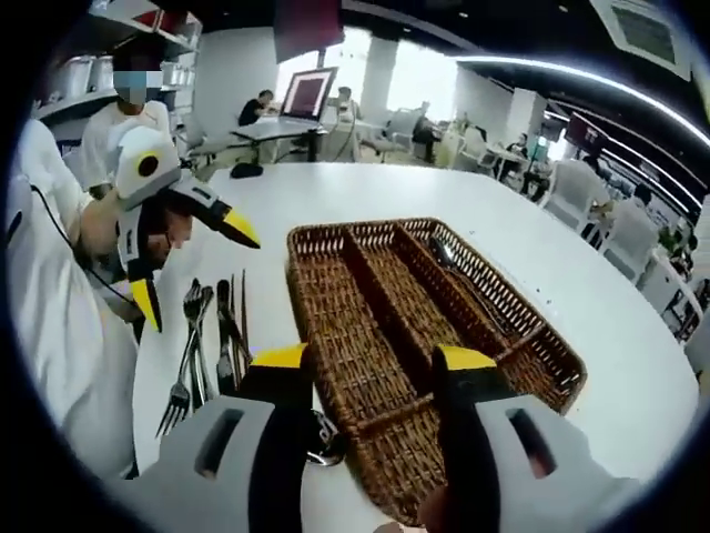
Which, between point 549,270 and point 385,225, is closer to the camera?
point 385,225

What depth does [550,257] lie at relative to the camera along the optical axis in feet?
1.528

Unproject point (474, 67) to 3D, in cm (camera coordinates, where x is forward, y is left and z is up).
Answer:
(331.9, -215.3, 367.3)

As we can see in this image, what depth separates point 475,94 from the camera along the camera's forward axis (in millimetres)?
3687

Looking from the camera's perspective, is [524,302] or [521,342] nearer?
[521,342]

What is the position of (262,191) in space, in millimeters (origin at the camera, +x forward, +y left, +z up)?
(519, 253, 140)

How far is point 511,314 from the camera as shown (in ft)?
0.860

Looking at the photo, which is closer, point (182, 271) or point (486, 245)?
point (182, 271)

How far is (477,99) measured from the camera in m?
3.747

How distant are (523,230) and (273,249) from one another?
62.8cm

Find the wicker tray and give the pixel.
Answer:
(521,333)

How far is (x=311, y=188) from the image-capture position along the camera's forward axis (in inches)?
22.24

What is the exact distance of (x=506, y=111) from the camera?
3946mm

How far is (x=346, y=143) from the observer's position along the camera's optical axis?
228.5cm

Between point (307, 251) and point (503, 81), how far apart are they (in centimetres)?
572.1

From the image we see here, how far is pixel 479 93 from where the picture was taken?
3685 millimetres

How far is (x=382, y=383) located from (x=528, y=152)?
434.3 cm

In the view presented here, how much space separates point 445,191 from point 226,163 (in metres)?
3.050
